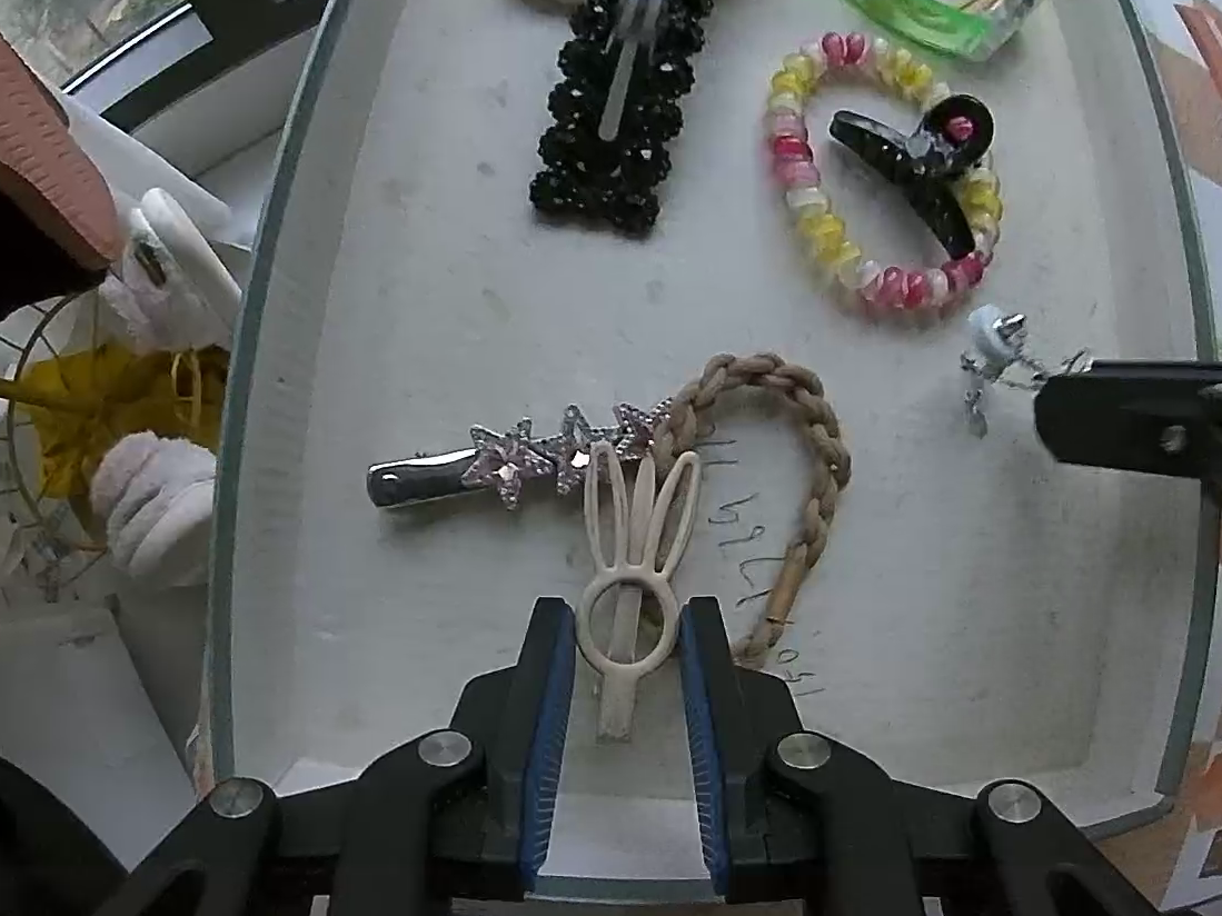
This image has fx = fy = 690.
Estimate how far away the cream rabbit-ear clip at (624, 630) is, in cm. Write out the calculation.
Actual span ≈ 5.6 cm
Endpoints: (612, 740), (645, 456)
Apparent span = sqrt((645 - 612)^2 + (740 - 456)^2) = 286 px
Depth = focal length * actual span / apparent span = 690 * 5.6 / 286 = 13.5 cm
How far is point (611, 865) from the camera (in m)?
0.11
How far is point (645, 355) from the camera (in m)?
0.14
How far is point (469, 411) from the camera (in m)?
0.14
